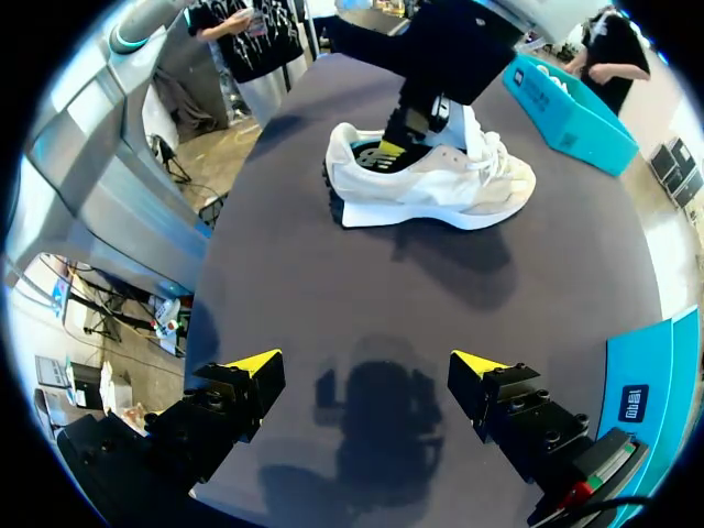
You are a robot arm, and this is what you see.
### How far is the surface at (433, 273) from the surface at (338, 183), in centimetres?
15.1 cm

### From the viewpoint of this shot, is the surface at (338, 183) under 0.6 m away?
yes

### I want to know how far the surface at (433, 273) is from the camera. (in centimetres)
26.6 cm

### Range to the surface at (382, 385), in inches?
8.9 in

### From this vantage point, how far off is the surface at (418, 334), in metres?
0.243 m

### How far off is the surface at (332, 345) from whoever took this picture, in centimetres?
24.6 cm

